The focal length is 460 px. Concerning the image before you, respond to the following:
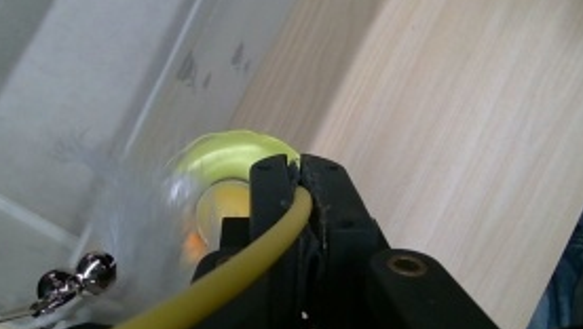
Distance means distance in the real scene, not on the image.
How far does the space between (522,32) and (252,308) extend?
0.46 metres

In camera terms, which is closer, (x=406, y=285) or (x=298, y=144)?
(x=406, y=285)

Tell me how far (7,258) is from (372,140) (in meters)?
0.31

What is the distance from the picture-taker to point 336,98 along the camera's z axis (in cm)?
43.3

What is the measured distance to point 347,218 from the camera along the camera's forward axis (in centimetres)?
8.7

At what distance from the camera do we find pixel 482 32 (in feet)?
1.44

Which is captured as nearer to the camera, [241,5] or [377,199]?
[241,5]

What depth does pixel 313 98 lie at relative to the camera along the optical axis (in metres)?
0.43

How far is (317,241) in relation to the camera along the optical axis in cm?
8.8

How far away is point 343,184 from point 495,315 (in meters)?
0.37

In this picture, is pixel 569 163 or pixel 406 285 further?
pixel 569 163

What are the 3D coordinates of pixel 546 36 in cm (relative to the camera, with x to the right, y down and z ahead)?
(23.2, -11.7, 43.9)

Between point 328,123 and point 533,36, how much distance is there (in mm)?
203

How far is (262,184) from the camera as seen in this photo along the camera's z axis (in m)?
0.11

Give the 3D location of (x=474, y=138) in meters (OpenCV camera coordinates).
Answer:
(0.164, -0.024, 0.429)

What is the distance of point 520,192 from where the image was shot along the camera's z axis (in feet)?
1.39

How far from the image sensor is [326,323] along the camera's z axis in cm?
8.3
